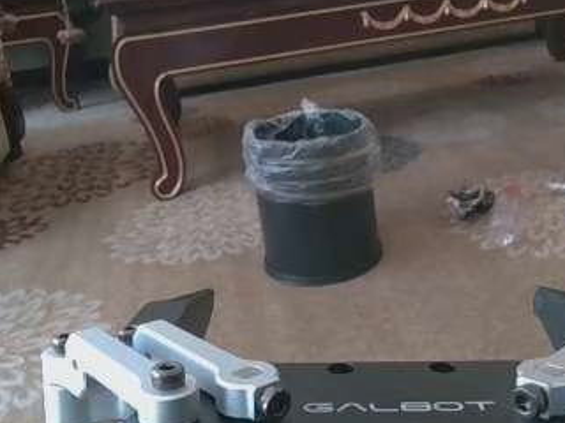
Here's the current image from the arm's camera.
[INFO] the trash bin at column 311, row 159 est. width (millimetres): 196
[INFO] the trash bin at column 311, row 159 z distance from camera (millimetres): 1161
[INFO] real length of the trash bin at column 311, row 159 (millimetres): 331
